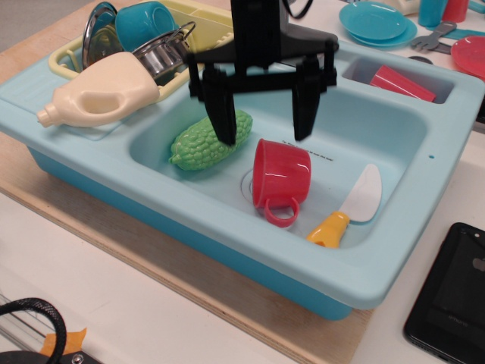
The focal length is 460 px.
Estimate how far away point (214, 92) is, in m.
0.308
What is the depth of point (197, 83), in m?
0.315
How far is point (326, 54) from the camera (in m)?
0.296
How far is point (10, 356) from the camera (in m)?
0.264
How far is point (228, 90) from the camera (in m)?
0.317
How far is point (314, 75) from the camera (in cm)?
30.1
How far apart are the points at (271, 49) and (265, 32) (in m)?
0.012
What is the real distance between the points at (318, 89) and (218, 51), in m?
0.071
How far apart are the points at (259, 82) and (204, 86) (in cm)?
3.7
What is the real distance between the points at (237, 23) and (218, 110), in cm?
6.2
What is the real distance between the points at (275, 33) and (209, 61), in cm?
4.7
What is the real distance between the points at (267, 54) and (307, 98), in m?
0.040
